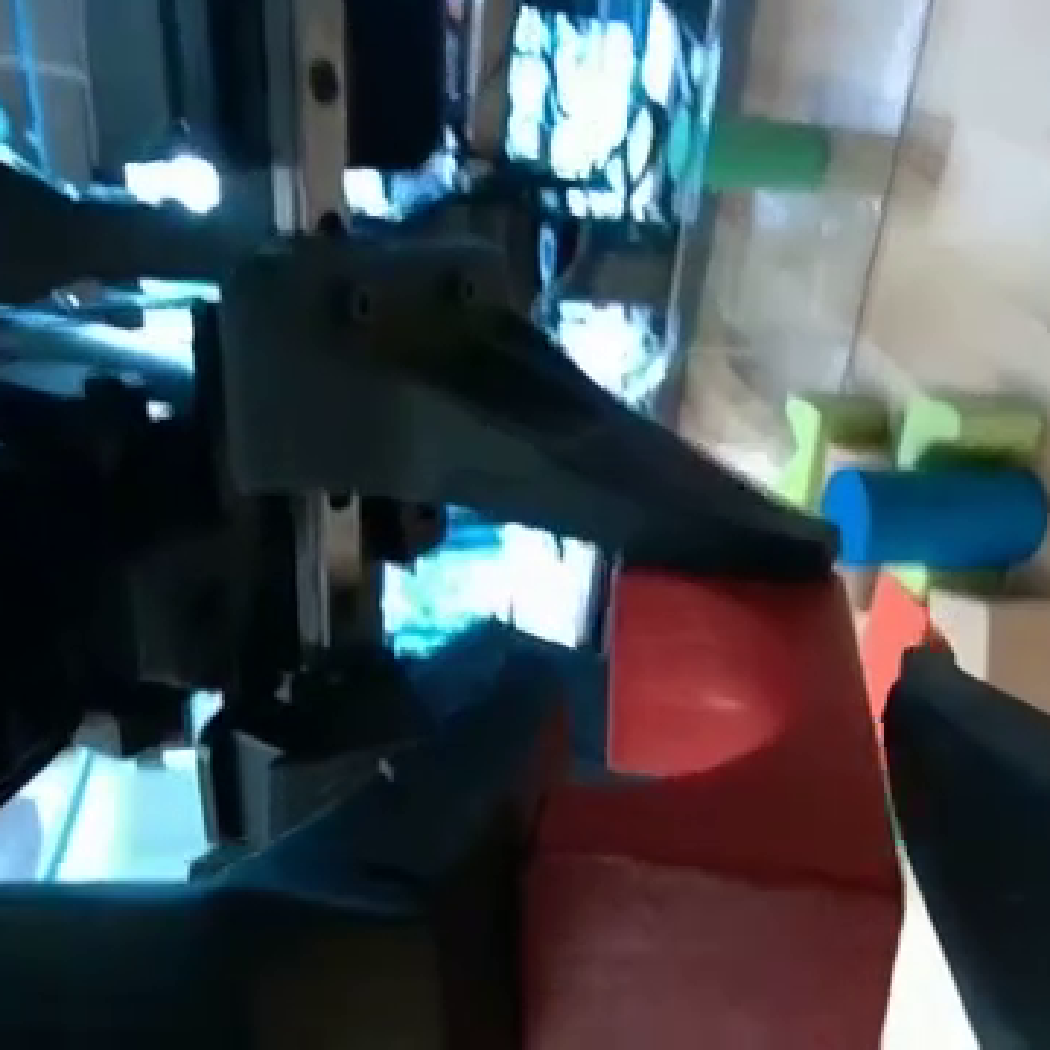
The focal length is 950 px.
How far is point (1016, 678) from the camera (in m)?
0.266
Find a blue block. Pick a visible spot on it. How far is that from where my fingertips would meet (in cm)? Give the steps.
Where the fingertips would meet: at (723, 699), depth ≈ 11.0 cm
Blue block: at (955, 514), depth ≈ 27.1 cm
Forward = object depth - fingertip depth = 27.1 - 11.0 = 16.1 cm
Right of the fingertips ≈ 8.1 cm
Down from the fingertips ≈ -2.5 cm
Distance = sqrt(forward^2 + right^2 + down^2) = sqrt(16.1^2 + 8.1^2 + (-2.5)^2) = 18.2 cm
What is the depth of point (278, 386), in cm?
12.0
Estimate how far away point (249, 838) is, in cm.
15.2
